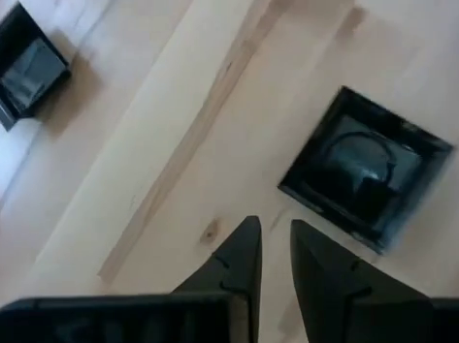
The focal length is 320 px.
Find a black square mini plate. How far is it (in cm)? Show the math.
Location: (366, 168)
Opposite edges: (313, 134), (418, 201)
Span in pixels = sqrt((418 - 313)^2 + (201 - 134)^2) = 125 px
Actual span ≈ 6.4 cm
Distance from the camera = focal length * actual span / span in pixels = 320 * 6.4 / 125 = 16.4 cm
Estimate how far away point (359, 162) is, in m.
0.164
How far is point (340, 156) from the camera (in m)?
0.165
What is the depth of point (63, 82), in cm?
21.3
